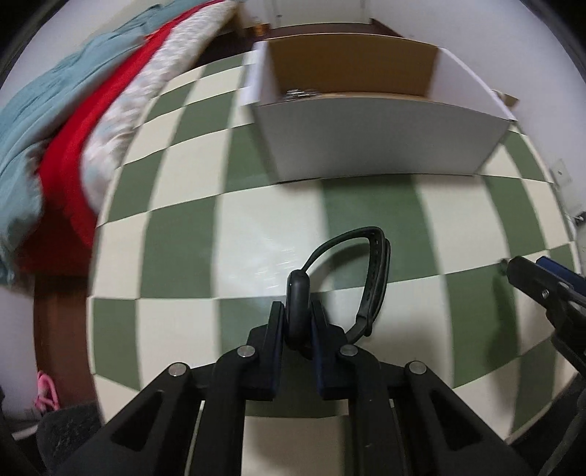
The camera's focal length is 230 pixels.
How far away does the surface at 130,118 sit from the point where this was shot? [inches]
10.5 inches from the camera.
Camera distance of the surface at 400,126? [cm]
10.6 centimeters, roughly.
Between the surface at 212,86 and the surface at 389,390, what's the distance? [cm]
approx 34.9 centimeters
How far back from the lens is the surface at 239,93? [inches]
Maybe 8.3 inches.
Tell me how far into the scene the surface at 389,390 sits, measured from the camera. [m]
Close to 0.060 meters.
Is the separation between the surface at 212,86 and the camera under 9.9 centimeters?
no
